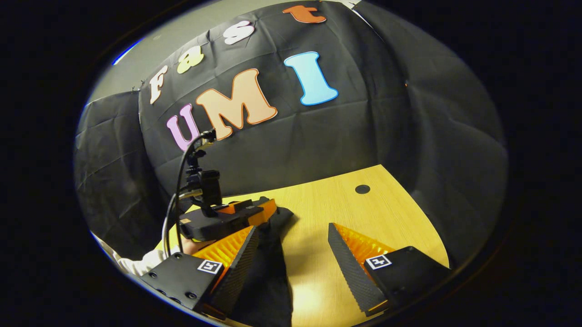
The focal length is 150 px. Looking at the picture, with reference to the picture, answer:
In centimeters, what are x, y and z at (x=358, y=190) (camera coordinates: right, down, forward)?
(23.5, 4.9, 45.5)

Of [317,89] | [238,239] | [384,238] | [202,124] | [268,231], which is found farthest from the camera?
[202,124]

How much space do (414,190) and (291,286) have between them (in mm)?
780

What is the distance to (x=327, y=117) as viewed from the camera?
539mm

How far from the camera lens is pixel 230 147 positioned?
2.225 feet

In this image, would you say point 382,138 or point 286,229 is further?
point 382,138

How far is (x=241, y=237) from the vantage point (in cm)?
12.0

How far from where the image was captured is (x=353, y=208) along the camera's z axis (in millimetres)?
397

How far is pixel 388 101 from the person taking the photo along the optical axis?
17.41 inches

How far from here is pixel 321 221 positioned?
0.397 metres

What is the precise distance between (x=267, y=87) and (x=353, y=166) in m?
0.533

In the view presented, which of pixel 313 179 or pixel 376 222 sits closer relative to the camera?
pixel 376 222

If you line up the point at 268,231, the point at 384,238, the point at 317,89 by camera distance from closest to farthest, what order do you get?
the point at 384,238 → the point at 268,231 → the point at 317,89

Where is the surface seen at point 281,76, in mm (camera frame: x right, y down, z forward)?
(-25, -479, 488)

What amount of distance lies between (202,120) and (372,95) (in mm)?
804

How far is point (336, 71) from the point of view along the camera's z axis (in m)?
0.436

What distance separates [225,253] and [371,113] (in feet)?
2.155

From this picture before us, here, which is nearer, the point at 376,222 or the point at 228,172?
the point at 376,222

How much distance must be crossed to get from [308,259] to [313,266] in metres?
0.027

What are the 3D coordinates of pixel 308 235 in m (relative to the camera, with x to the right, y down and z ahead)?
(0.056, 0.172, 0.368)

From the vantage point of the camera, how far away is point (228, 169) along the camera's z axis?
73.9 centimetres

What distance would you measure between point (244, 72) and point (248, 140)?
0.370 m

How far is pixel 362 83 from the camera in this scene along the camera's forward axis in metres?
0.435
